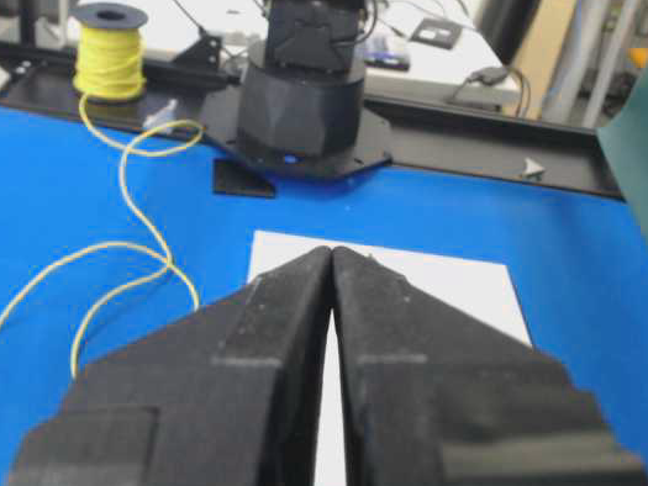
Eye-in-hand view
From where the picture was taken, the yellow solder spool @ x=109, y=52 is about 80.2 cm away.
From the viewpoint of this photo, the spot at pixel x=327, y=225 is 67.9 cm away.
Between the spot at pixel x=143, y=90 and the spot at pixel x=175, y=175, the one more in the foreground is the spot at pixel x=175, y=175.
The camera's distance to the spot at pixel x=365, y=152 comes out to 75.3 cm.
From the lens, the spot at pixel x=209, y=259 is about 61.7 cm away.
The spot at pixel x=19, y=271 sits 57.5 cm from the camera.
A string stretched from the yellow solder spool @ x=109, y=52 to the spot at pixel x=209, y=259 would measure 30.2 cm.
